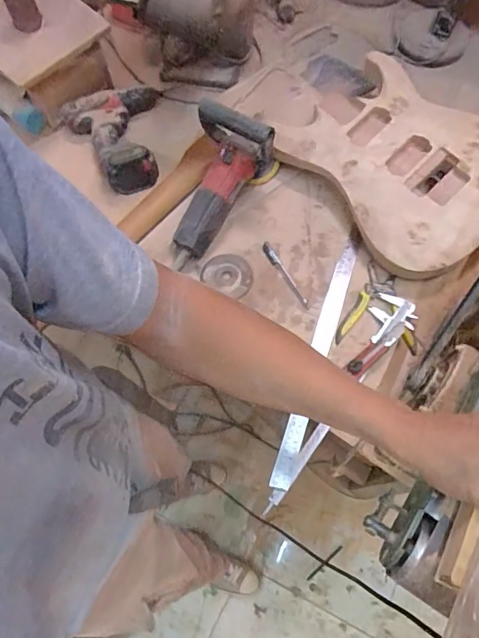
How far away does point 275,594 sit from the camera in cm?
119.7

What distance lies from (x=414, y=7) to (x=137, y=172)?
0.693m

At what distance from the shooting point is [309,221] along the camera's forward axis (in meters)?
0.833

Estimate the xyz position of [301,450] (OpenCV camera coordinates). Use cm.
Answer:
(9.4, 20.0, 66.8)

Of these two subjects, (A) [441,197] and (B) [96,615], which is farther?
(A) [441,197]

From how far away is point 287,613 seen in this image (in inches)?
46.38

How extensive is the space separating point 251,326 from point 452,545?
0.824ft

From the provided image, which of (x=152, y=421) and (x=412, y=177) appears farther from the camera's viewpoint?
(x=412, y=177)

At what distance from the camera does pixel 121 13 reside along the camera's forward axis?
989mm

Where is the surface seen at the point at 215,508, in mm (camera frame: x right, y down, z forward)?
(-71, 567, 1311)

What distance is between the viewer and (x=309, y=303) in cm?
76.6

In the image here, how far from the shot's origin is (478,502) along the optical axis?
0.346m

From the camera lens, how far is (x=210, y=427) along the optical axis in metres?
1.359

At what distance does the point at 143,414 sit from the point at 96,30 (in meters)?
0.707

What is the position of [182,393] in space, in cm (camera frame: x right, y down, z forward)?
(-17.8, 23.7, 141.0)

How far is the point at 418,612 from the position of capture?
111.0 centimetres

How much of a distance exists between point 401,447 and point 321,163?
1.885ft

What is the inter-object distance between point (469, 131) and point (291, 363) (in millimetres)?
621

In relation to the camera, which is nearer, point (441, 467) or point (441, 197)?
point (441, 467)

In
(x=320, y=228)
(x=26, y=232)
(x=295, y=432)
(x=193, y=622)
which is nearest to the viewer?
(x=26, y=232)

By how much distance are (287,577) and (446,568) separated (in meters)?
1.010

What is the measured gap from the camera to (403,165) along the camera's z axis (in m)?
0.779

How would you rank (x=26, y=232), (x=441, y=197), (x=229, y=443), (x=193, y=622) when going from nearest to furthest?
(x=26, y=232), (x=441, y=197), (x=193, y=622), (x=229, y=443)
